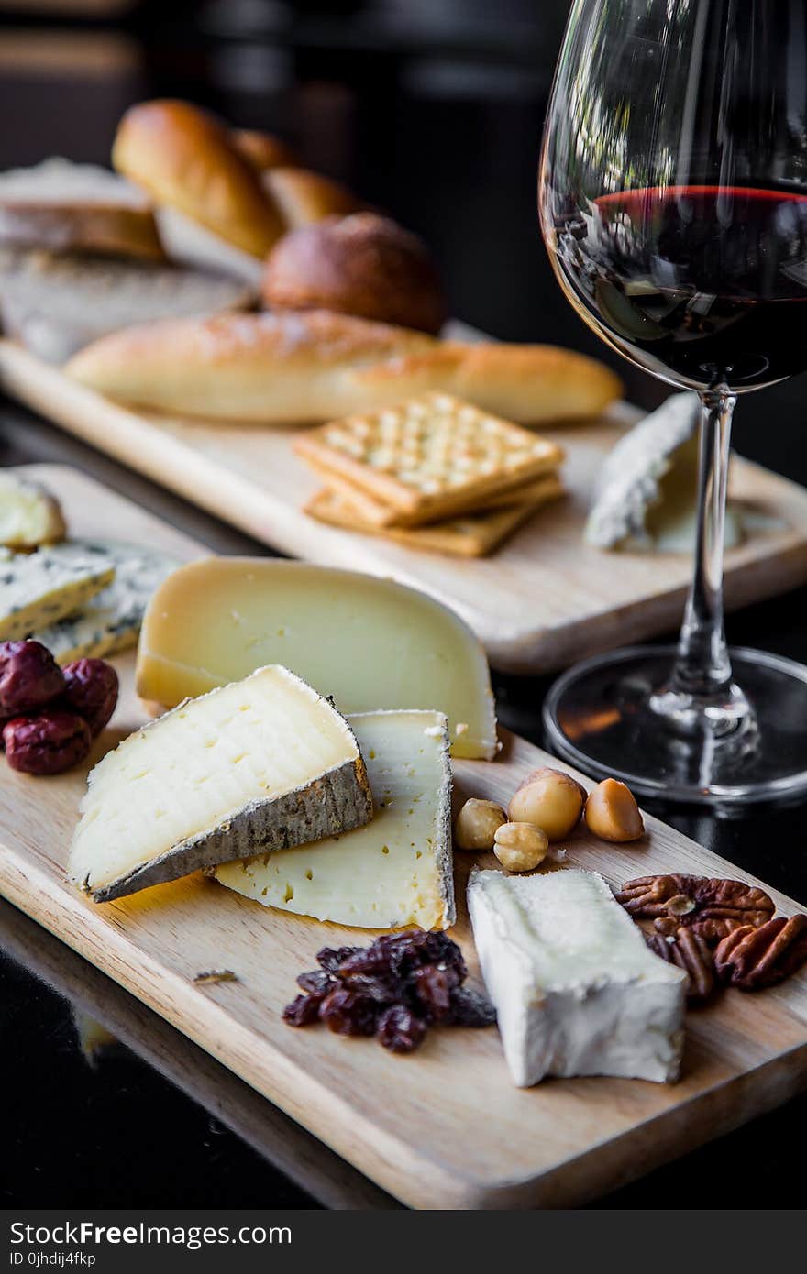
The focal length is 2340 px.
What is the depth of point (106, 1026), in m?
0.57
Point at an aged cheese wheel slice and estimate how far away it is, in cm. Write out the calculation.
Pixel: (316, 641)
Edge pixels: (148, 608), (487, 675)
Size in the image = √((487 - 148)² + (675 - 608)²) = 346 px
Physical size ≈ 9.8 cm
Depth = focal length · physical size / size in the image = 2340 · 9.8 / 346 = 66.3 cm
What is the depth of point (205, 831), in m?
0.58
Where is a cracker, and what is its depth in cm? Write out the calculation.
Pixel: (430, 457)
Edge pixels: (297, 453), (562, 457)
Size in the image = √((562 - 297)² + (457 - 453)²) = 265 px
Physical size ≈ 8.9 cm
Depth = focal length · physical size / size in the image = 2340 · 8.9 / 265 = 78.6 cm
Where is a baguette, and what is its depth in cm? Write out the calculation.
Pixel: (330, 371)
Edge pixels: (71, 363), (617, 382)
Size in the image = √((617 - 71)² + (382 - 363)²) = 546 px
Physical size ≈ 20.0 cm
Depth = focal length · physical size / size in the image = 2340 · 20.0 / 546 = 85.7 cm
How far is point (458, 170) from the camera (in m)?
1.20
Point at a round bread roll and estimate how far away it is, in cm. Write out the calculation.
Pixel: (356, 273)
Edge pixels: (270, 258), (440, 287)
Size in the image = √((440 - 270)² + (287 - 258)²) = 172 px
Physical size ≈ 6.7 cm
Depth = focal length · physical size / size in the image = 2340 · 6.7 / 172 = 91.2 cm
